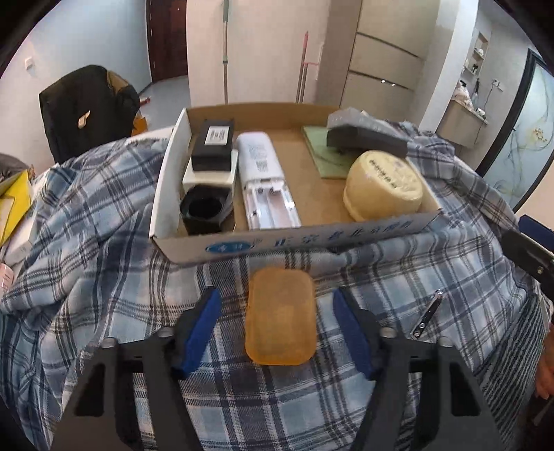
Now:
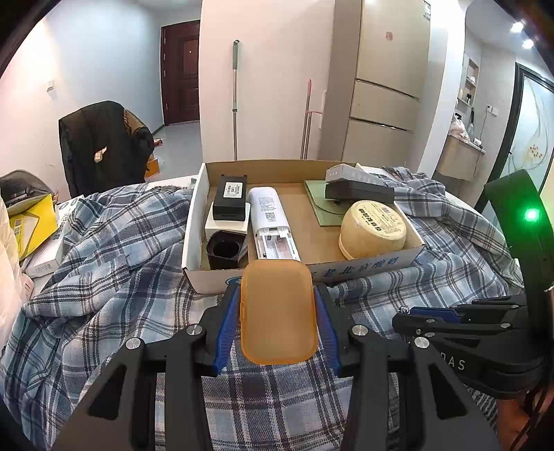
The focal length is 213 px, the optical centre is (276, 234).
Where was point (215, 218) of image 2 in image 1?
[194, 169]
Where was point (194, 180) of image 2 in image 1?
[173, 129]
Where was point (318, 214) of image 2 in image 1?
[318, 164]
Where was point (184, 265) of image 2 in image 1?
[153, 233]
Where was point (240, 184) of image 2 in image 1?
[225, 128]
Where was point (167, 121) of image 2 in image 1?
[154, 79]
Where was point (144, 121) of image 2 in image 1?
[129, 81]
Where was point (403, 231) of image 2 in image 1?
[419, 190]
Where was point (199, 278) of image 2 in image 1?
[173, 247]
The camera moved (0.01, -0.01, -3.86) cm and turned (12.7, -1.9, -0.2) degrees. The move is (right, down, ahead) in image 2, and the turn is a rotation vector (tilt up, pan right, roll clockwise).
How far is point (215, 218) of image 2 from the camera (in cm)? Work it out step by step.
In image 1: (194, 169)
Lens distortion: too large to triangulate
Depth ≈ 21.3 cm
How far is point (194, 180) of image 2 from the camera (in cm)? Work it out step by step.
In image 1: (173, 129)
Lens distortion: too large to triangulate
Depth ≈ 31.8 cm
